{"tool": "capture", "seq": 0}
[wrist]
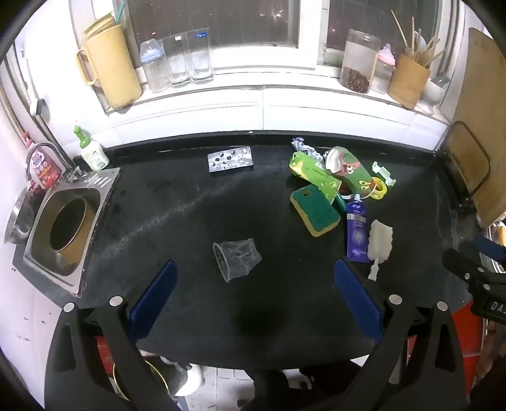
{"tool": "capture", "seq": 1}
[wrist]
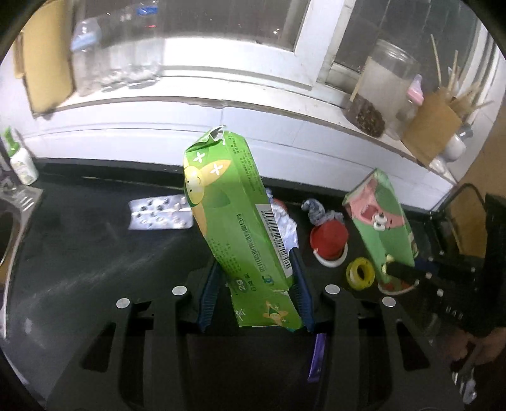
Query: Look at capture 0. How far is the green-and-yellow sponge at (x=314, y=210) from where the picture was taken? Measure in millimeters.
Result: I'd estimate 367 mm.
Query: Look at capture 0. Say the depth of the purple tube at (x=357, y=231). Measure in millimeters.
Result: 355 mm or so.
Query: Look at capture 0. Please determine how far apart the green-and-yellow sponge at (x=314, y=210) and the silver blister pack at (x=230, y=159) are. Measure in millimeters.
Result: approx 250 mm
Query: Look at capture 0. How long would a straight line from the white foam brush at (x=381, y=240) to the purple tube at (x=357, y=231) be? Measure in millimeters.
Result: My estimate is 56 mm.
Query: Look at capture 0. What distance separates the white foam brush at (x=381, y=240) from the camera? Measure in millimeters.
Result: Around 324 mm.
